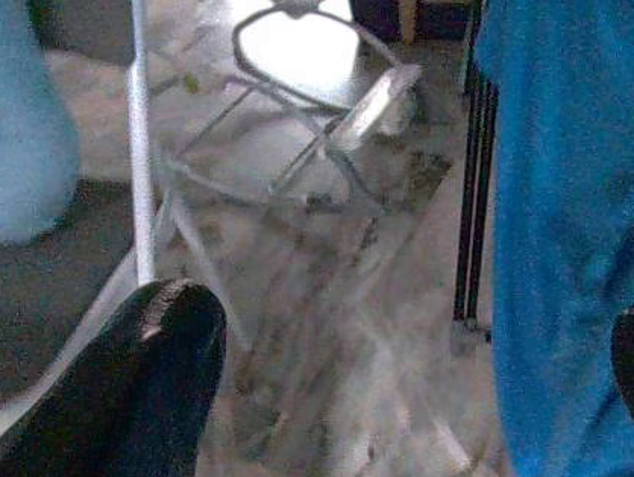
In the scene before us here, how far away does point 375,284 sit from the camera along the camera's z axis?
110.6 cm

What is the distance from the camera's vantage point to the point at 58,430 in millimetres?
64

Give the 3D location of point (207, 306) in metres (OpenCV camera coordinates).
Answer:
(-0.016, 0.010, 0.094)

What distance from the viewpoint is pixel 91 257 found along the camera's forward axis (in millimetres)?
655

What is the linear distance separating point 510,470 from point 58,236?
653 millimetres

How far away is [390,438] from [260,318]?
0.321 m

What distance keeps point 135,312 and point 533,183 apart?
1.525 ft

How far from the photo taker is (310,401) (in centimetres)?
94.3

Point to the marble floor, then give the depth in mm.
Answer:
(348,382), 961 mm

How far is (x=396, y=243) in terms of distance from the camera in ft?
3.873

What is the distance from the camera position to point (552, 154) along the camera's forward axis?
471 mm

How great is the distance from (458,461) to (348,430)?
0.551ft

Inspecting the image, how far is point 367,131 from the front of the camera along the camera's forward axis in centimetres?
116.3

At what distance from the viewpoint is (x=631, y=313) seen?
0.302ft

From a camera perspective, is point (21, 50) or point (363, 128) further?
point (363, 128)

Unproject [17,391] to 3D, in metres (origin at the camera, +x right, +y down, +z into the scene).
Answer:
(-0.249, 0.128, 0.535)

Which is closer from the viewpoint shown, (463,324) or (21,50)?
(21,50)
